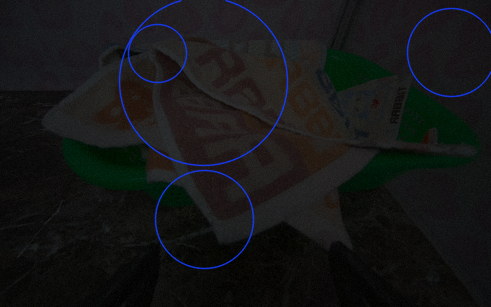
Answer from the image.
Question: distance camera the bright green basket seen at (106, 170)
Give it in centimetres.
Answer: 11.0cm

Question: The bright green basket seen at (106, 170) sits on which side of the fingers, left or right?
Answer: left

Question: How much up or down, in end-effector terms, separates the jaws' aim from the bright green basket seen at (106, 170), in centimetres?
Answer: up: 2.9cm

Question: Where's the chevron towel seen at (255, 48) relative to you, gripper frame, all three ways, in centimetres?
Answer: right: 2.4cm, then up: 10.5cm, then forward: 27.8cm

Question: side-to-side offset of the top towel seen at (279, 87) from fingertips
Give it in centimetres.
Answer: right: 4.3cm

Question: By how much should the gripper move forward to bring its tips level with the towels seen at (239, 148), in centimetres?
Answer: 3.0cm

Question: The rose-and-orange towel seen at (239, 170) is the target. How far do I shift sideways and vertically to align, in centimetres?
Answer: left: 0.1cm, then up: 3.6cm

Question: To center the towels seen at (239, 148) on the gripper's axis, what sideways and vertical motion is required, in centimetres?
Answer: left: 0.1cm, then up: 4.4cm

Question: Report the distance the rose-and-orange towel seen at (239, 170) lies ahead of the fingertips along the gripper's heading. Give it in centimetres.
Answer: 2.0cm

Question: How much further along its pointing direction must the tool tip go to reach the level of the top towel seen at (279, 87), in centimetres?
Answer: 14.8cm

